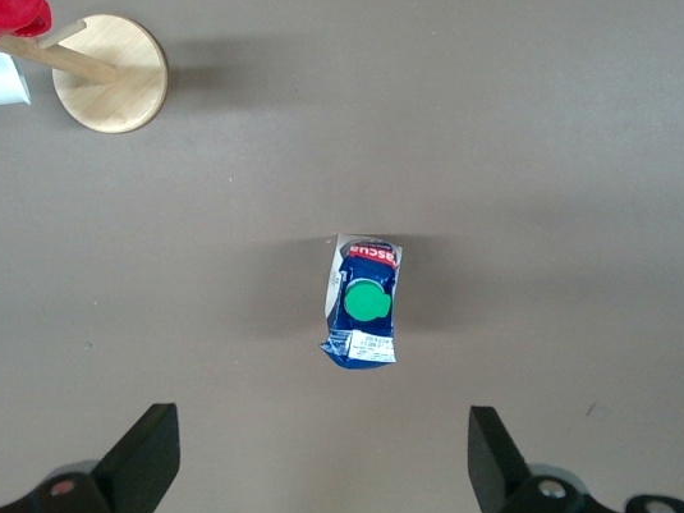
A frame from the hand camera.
Question: From this vantage point, how far off is the surface at (303, 111)?
Answer: 55.3 cm

Question: How far off is the surface at (294, 436) from whoever took this picture?
Answer: 63.1 cm

Question: depth of the surface at (524, 169)
Answer: 55.1 cm

Question: Is the surface at (637, 247) nearer than 84 cm to the camera or not? (Y/N)
Answer: Y

